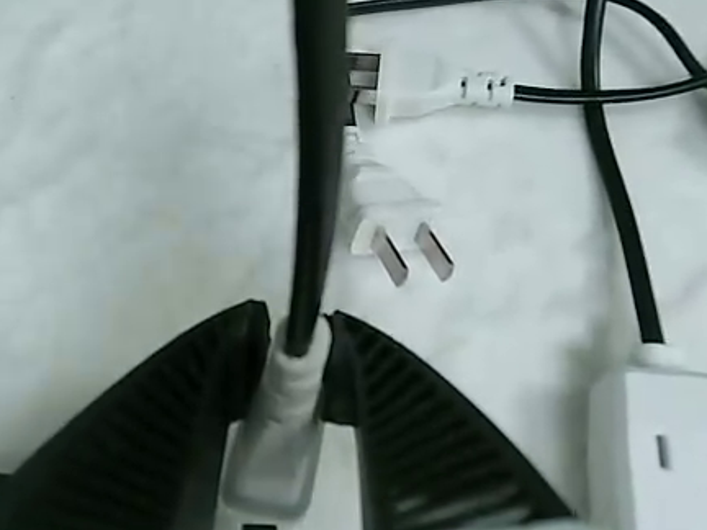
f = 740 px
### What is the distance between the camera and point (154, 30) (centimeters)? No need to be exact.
25 cm

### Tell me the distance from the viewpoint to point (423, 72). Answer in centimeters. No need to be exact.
22 cm

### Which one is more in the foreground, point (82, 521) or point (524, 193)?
point (82, 521)

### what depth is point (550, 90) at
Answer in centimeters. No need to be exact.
22 cm

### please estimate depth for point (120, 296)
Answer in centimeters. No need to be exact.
20 cm

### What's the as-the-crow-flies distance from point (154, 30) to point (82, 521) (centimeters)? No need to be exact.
20 cm

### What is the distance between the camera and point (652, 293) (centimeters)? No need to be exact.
19 cm

